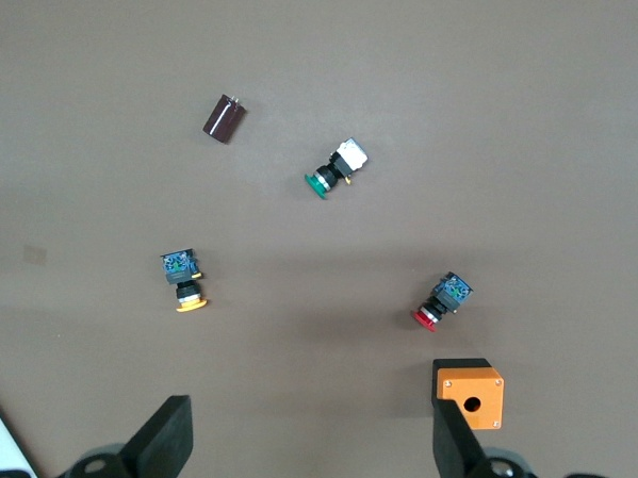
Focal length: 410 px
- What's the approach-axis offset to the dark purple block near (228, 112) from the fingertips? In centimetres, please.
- Roughly 35.9 cm ahead of the tips.
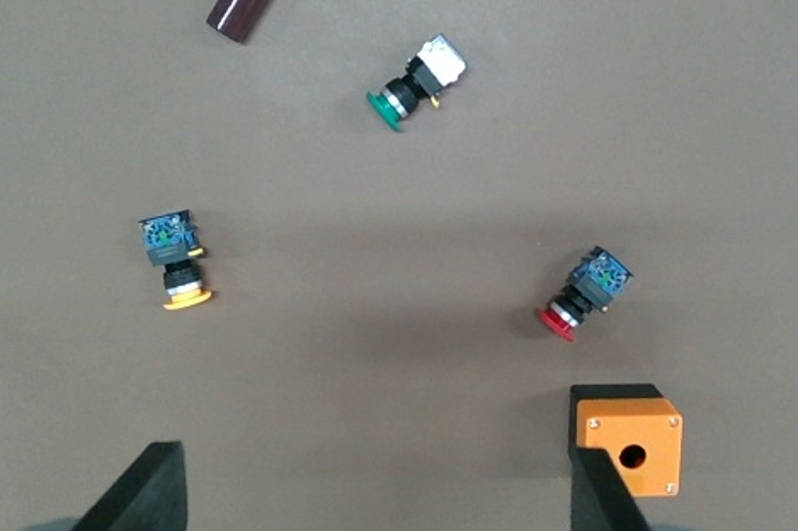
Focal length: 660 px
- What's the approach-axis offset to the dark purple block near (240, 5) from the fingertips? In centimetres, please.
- Roughly 36.6 cm ahead of the tips.
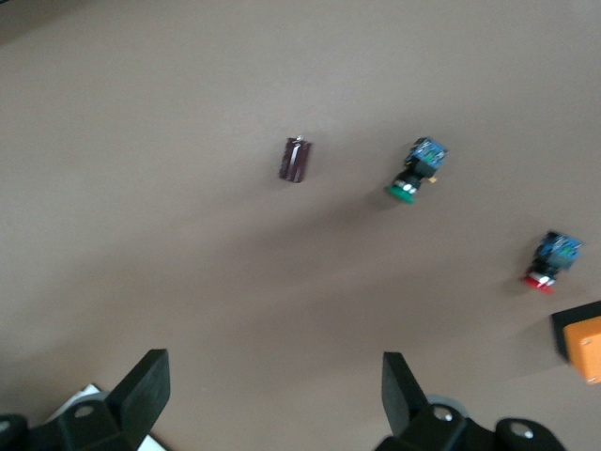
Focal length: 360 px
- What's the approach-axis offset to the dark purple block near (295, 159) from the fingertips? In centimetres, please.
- Roughly 29.4 cm ahead of the tips.
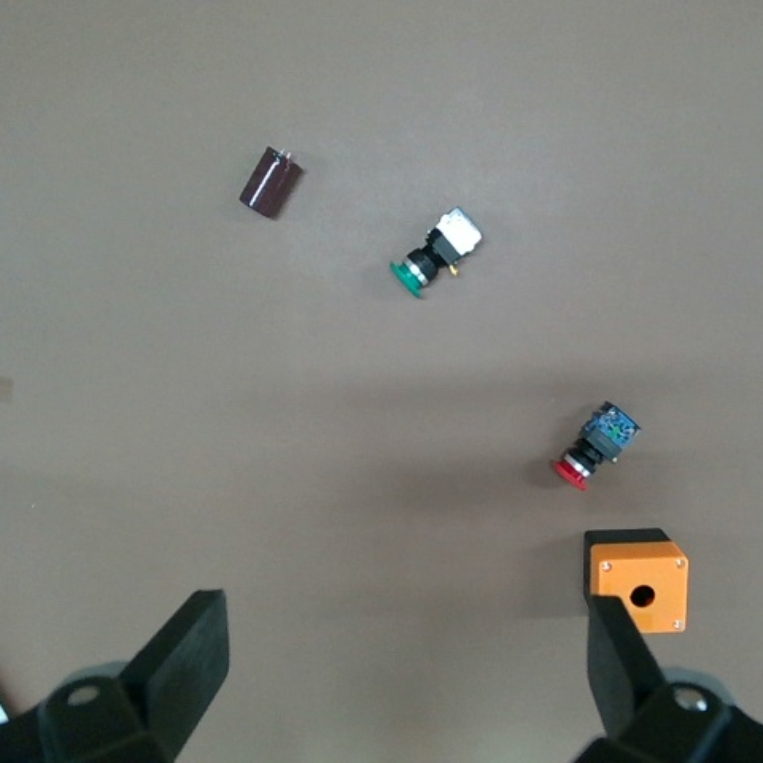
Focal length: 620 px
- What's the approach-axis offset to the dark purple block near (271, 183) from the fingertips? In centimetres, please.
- Roughly 36.8 cm ahead of the tips.
